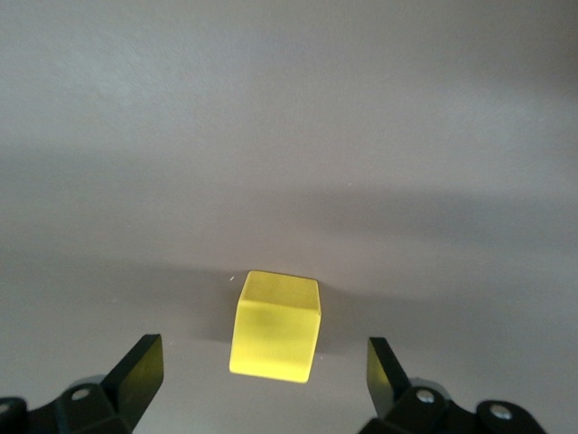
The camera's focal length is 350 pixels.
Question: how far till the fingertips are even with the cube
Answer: The cube is 4.1 centimeters ahead.

